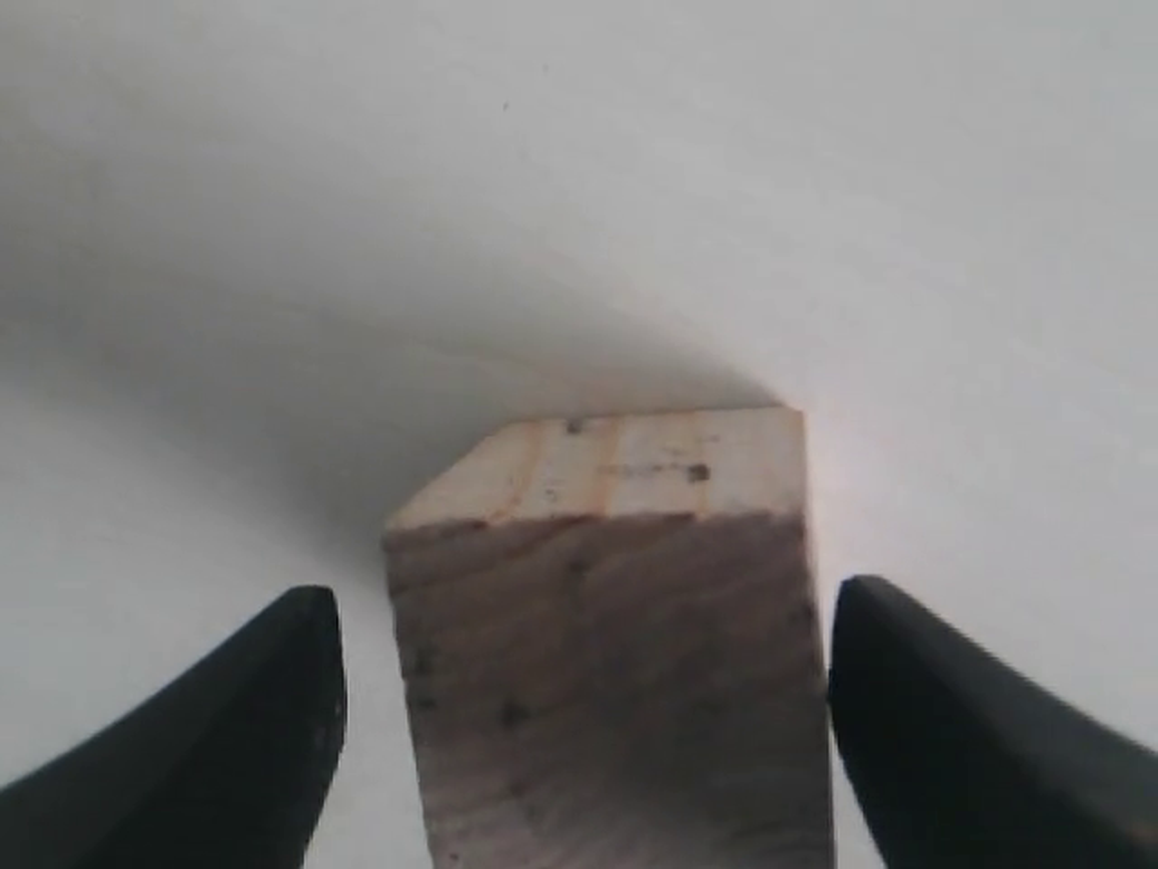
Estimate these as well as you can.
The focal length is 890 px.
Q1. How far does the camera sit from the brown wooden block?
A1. The distance between the camera and the brown wooden block comes out to 10.0 cm.

